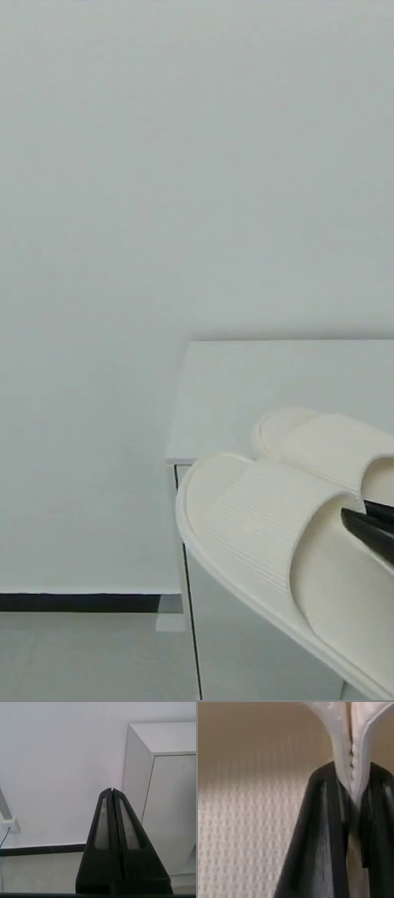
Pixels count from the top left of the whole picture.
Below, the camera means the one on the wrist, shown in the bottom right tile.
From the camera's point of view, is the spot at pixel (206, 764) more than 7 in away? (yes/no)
yes
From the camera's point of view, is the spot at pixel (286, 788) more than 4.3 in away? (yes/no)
yes
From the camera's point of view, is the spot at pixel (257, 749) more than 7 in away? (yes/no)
yes
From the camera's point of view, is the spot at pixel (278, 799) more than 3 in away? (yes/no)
yes
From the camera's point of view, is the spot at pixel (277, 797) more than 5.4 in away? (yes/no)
yes
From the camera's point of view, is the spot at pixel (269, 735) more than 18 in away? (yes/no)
no
